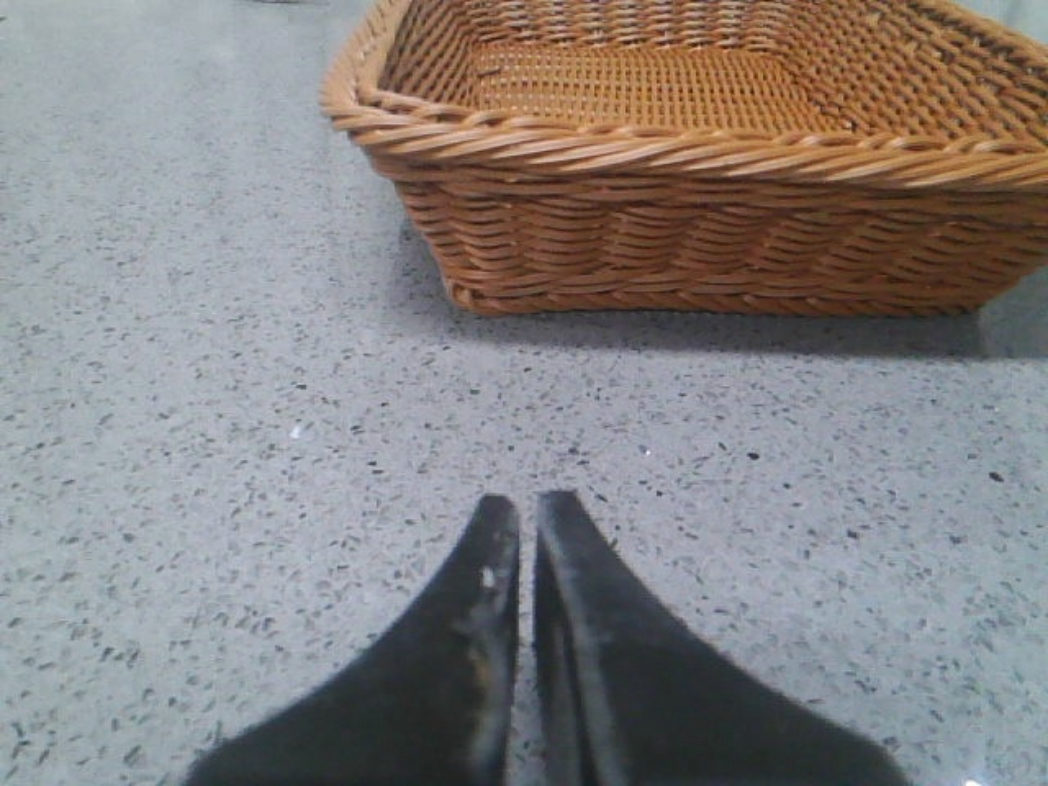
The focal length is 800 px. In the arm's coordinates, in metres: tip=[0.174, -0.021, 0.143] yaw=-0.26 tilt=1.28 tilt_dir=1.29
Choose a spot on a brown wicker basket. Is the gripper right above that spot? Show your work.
Brown wicker basket: pixel (773, 156)
Where the gripper would land: (498, 743)
Error right in the picture ≈ 0.055 m
Error up in the picture ≈ 0.101 m
Picture right, in the arm's axes = (cos(yaw), sin(yaw)) = (cos(-0.26), sin(-0.26)) = (0.966, -0.257)
Picture up, in the arm's axes = (-sin(yaw), cos(yaw)) = (0.257, 0.966)
Move = error right * picture right + error up * picture up = 0.055 * (0.966, -0.257) + 0.101 * (0.257, 0.966) = (0.079, 0.083) m
Target = tip + move = (0.174, -0.021) + (0.079, 0.083) = (0.253, 0.062) m
Length of the move = sqrt(0.079^2 + 0.083^2) = 0.115 m
Lined up (within 0.02 m)? 0.115 >= 0.02, so no
